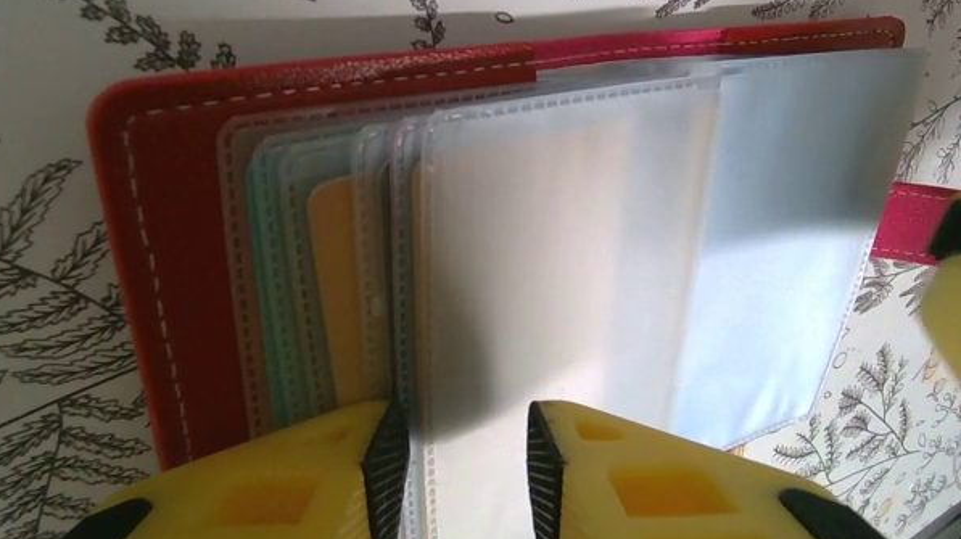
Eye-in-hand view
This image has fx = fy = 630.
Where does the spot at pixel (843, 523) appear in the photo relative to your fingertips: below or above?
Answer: Below
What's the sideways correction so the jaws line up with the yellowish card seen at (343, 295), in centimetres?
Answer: Left 1.6 centimetres
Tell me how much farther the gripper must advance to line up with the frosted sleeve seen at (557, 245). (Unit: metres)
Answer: 0.011 metres
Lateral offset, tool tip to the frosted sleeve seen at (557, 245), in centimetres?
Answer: Right 1.4 centimetres
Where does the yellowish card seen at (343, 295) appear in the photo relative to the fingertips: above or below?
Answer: Above
